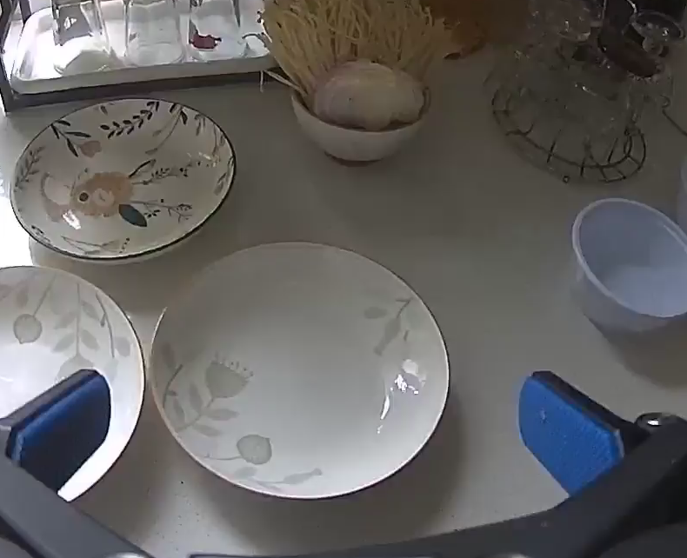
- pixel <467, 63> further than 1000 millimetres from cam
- no
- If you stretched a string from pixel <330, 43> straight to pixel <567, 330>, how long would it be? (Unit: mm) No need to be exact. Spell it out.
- three hundred two millimetres
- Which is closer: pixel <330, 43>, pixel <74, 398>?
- pixel <74, 398>
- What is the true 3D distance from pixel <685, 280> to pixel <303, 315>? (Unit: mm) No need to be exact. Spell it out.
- three hundred fifteen millimetres
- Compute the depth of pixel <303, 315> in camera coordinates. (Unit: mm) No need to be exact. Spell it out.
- four hundred fifty-two millimetres
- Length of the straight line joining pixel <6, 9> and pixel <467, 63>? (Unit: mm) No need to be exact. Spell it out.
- five hundred four millimetres
